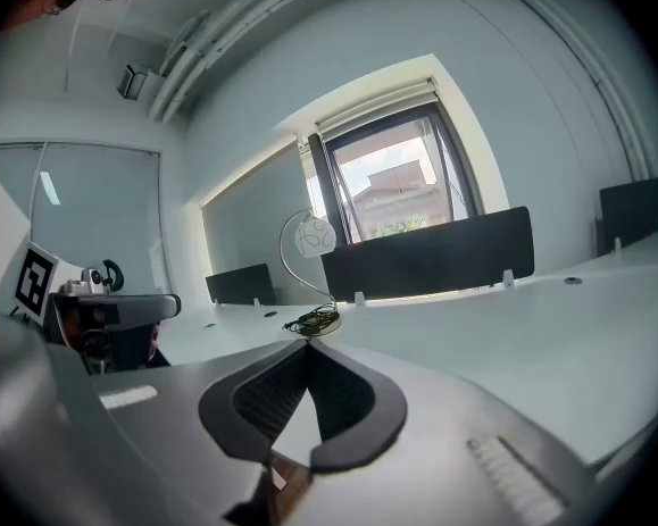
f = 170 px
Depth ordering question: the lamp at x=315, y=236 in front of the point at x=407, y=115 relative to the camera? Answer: Yes
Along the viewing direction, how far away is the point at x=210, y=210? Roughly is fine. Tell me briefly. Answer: Approximately 1346 mm.
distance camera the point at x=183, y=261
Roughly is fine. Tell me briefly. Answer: About 1266 mm.
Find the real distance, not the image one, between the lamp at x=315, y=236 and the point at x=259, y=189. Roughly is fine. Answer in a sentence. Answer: It's about 840 mm.
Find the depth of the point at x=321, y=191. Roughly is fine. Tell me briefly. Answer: Depth: 991 mm.
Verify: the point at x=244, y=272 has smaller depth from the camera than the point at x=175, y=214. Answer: Yes
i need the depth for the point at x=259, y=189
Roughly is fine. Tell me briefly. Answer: Roughly 1062 mm from the viewpoint.
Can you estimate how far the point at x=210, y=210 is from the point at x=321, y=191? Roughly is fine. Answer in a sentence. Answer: The distance is about 1106 mm.
